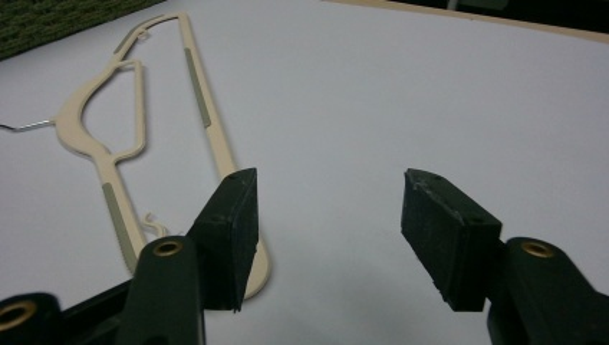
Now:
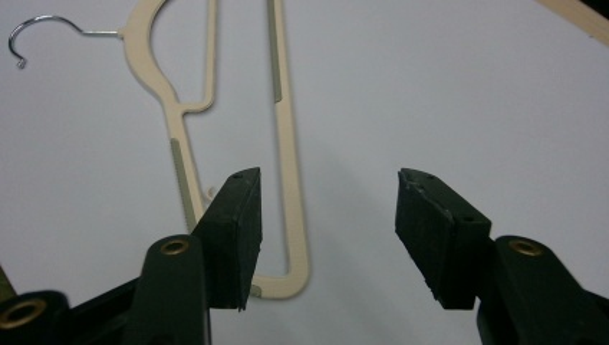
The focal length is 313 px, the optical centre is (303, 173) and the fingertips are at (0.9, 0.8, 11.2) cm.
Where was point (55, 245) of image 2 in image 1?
out of view
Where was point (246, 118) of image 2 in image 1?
[180, 151]
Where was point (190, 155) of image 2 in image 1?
[125, 193]
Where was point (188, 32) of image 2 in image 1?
[119, 104]
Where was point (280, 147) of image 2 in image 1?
[217, 164]
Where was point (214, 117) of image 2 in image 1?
[148, 159]
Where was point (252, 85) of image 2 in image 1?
[182, 125]
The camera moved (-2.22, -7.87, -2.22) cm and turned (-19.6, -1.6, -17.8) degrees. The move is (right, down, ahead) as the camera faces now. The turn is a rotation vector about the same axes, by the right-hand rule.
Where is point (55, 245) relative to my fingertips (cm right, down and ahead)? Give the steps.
Match in image 1: out of view, so can't triangulate
Depth: about 18.8 cm
Right of the camera: about -15.1 cm
Down from the camera: about 4.4 cm
From the fingertips = (right, down, depth) - fingertips = (-15.1, 4.4, 18.8) - (0.9, 0.8, 11.2) = (-16.0, 3.6, 7.6) cm
Between the fingers? no
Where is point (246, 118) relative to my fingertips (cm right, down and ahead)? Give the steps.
Match in image 1: (180, 151)
Lens distortion: small
Corrected for the turn = (180, 151) rotated by (19.6, 1.6, 17.8) degrees = (209, -2)
Shift in y = -2 - 118 = -120 px
Pixels from centre = -2 - 173 = -175 px
Depth = (focal length * move down - pixels from centre * move ahead) / shift = (313 * (-7.87) - (-175) * (-2.22)) / (-120) = (-2463.31 - 388.5) / (-120) = -2851.81 / (-120) = 23.8 cm
Right of the camera = (x - centre x) * depth / focal length = (246 - 303) * 23.8 / 313 = -4.3 cm
Down from the camera = (y - centre y) * depth / focal length = (118 - 173) * 23.8 / 313 = -4.2 cm
From the fingertips = (right, down, depth) - fingertips = (-4.3, -4.2, 23.8) - (0.9, 0.8, 11.2) = (-5.2, -5.0, 12.6) cm
Between the fingers? no
